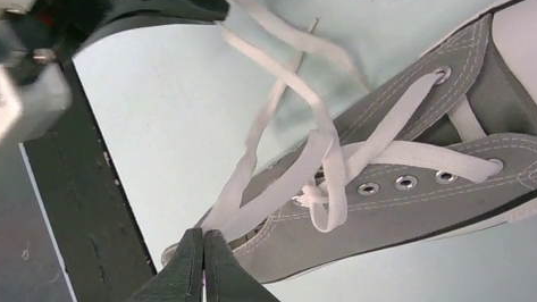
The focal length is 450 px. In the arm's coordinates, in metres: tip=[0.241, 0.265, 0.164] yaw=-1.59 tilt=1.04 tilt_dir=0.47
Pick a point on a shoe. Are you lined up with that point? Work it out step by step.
Shoe: pixel (454, 149)
Where the gripper would land if lowered vertically: (308, 218)
Error right in the picture ≈ 0.058 m
Error up in the picture ≈ 0.030 m
Picture right, in the arm's axes = (cos(yaw), sin(yaw)) = (cos(-1.59), sin(-1.59)) = (-0.019, -1.000)
Picture up, in the arm's axes = (-sin(yaw), cos(yaw)) = (1.000, -0.019)
Move = error right * picture right + error up * picture up = 0.058 * (-0.019, -1.000) + 0.030 * (1.000, -0.019) = (0.029, -0.059) m
Target = tip + move = (0.241, 0.265) + (0.029, -0.059) = (0.270, 0.206) m
Distance to move = sqrt(0.029^2 + (-0.059)^2) = 0.066 m
Lined up (within 0.02 m)? 0.066 >= 0.02, so no
